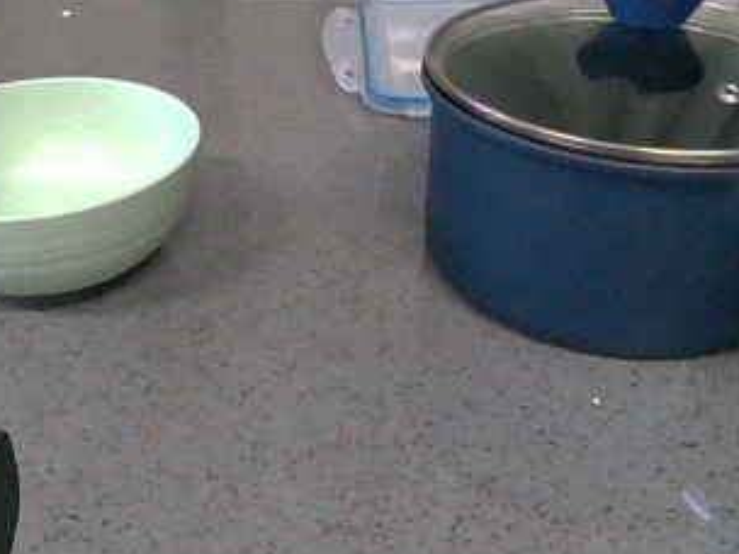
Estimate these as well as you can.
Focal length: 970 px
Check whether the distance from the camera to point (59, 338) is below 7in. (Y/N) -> N
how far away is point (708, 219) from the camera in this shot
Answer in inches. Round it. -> 13in
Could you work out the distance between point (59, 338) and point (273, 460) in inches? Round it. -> 4in
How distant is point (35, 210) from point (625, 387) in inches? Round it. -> 10in
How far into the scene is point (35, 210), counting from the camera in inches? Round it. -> 17in
